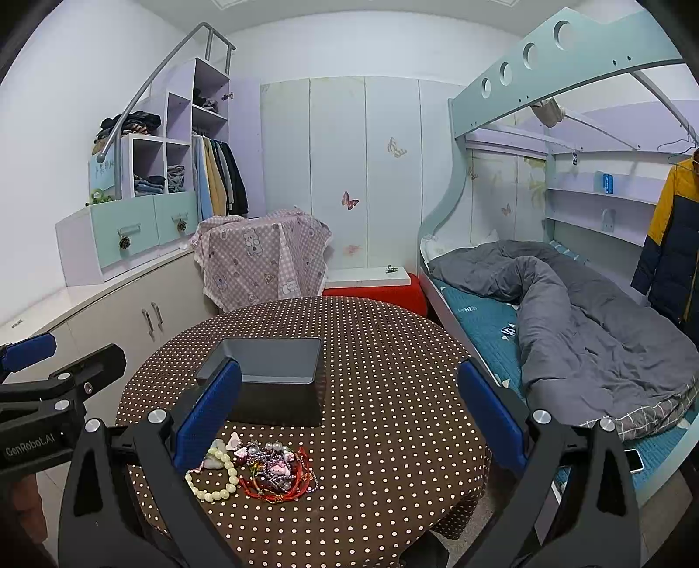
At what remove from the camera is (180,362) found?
0.39m

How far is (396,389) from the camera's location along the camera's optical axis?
333 millimetres

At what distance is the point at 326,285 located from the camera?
171.2 centimetres

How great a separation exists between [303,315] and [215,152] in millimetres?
1374

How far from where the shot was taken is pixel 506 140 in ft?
5.08

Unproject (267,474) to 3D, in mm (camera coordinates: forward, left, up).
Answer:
(198, 75, -177)

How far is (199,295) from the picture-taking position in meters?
1.20

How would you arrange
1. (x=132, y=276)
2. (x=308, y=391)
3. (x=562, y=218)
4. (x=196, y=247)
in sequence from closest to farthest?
(x=308, y=391)
(x=132, y=276)
(x=196, y=247)
(x=562, y=218)

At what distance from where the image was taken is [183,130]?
3.691ft

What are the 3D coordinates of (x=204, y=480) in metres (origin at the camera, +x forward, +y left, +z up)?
(0.191, 0.146, -0.199)

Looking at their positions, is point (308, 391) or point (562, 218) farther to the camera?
point (562, 218)

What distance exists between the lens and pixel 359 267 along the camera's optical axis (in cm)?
197.9

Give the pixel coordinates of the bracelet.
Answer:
(214, 476)

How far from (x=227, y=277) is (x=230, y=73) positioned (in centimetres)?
163.3

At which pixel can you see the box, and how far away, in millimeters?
(267,372), 359 millimeters

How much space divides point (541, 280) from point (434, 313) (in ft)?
2.98

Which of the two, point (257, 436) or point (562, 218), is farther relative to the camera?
point (562, 218)

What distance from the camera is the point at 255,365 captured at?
35.5 centimetres

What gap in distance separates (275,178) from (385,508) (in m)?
1.94
